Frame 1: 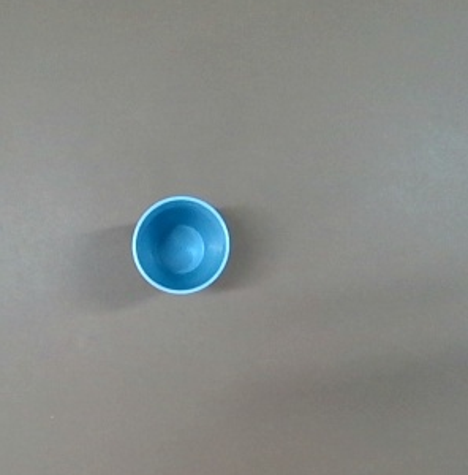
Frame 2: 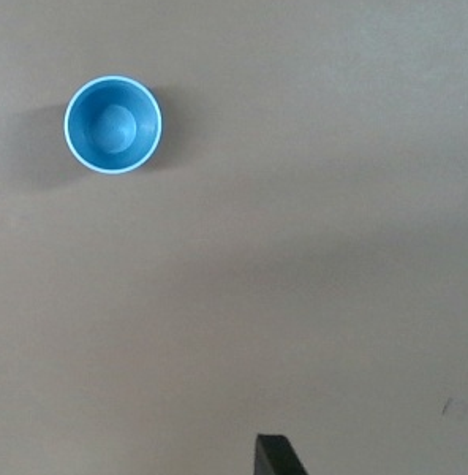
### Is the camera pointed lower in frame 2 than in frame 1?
yes

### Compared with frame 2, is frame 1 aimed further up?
yes

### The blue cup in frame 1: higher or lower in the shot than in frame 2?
lower

